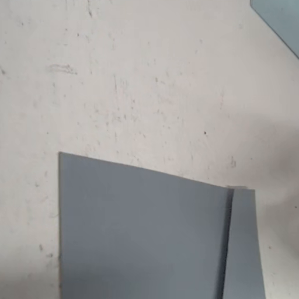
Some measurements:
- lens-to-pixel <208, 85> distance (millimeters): 220
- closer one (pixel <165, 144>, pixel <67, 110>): pixel <67, 110>
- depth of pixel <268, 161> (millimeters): 238
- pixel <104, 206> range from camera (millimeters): 149
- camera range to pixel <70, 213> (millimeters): 139
